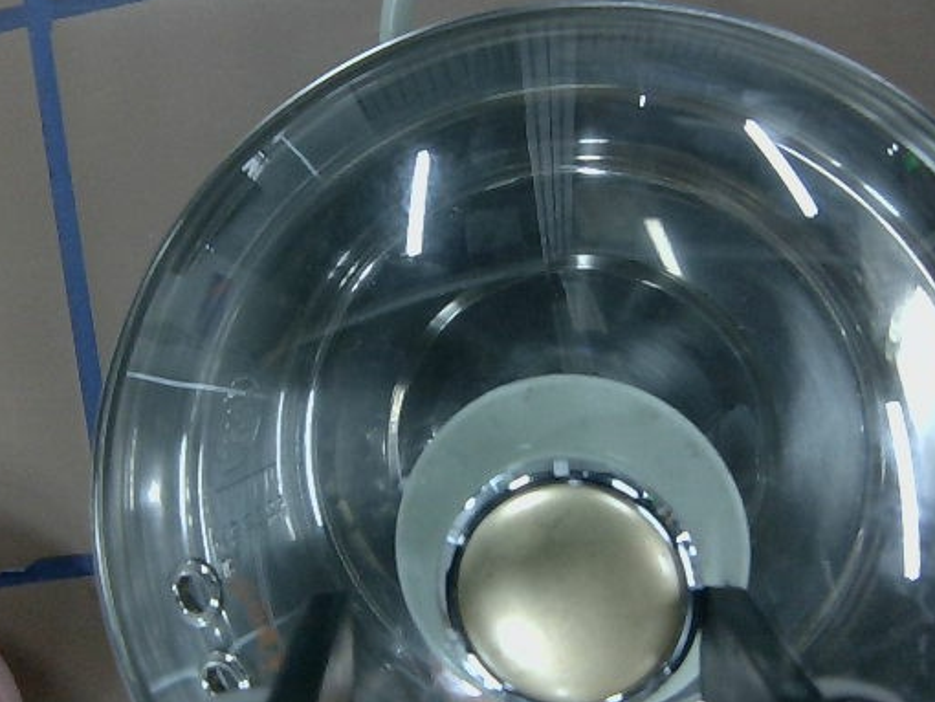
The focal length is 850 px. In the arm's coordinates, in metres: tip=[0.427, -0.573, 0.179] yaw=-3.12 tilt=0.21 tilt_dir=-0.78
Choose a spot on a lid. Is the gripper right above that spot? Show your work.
Lid: at (582, 204)
Spot straight below the gripper: (521, 635)
Error right in the picture ~ 0.013 m
Error up in the picture ~ 0.093 m
Picture right, in the arm's axes = (cos(yaw), sin(yaw)) = (cos(-3.12), sin(-3.12)) = (-1.000, -0.022)
Picture up, in the arm's axes = (-sin(yaw), cos(yaw)) = (0.022, -1.000)
Move = error right * picture right + error up * picture up = 0.013 * (-1.000, -0.022) + 0.093 * (0.022, -1.000) = (-0.011, -0.093) m
Goal = tip + move = (0.427, -0.573) + (-0.011, -0.093) = (0.416, -0.666) m
Length of the move = sqrt((-0.011)**2 + (-0.093)**2) = 0.094 m
Lined up (within 0.02 m)? 0.094 >= 0.02, so no
